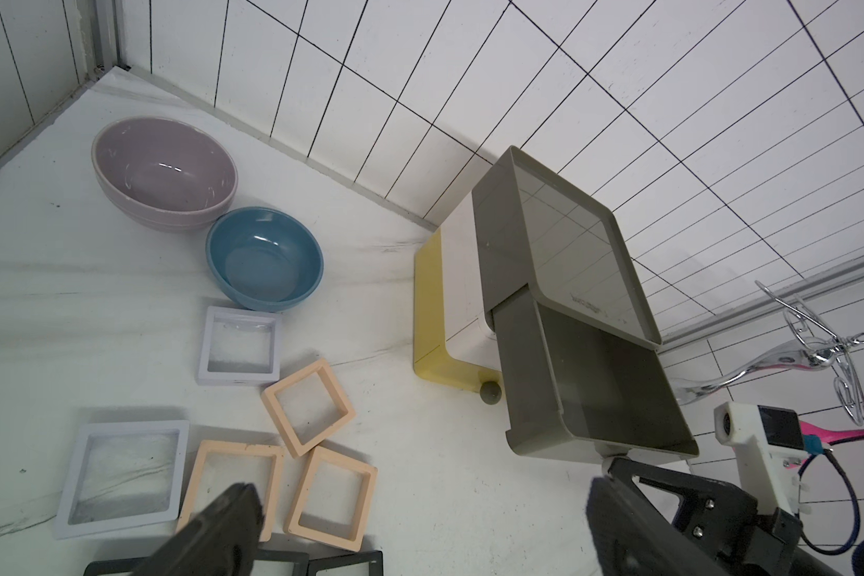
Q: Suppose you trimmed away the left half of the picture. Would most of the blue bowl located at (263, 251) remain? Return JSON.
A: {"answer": "no"}
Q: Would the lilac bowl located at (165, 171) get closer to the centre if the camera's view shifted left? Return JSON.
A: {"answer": "yes"}
